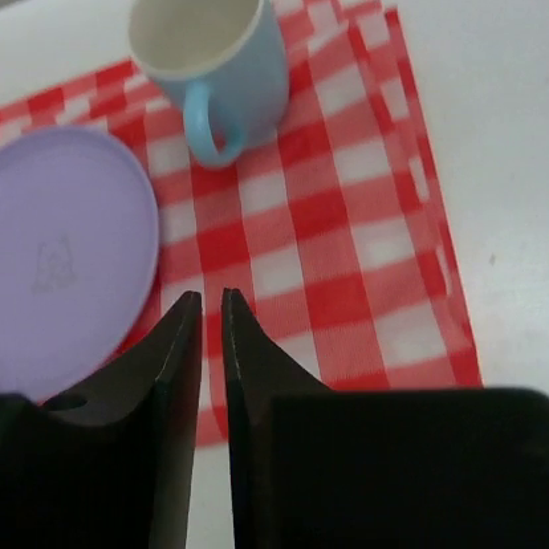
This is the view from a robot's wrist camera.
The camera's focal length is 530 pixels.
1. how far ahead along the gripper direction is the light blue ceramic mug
about 21.1 cm
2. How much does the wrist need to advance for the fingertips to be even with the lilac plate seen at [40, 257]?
about 15.2 cm
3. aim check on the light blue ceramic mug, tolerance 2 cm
no
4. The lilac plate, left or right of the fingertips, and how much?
left: 13.3 cm
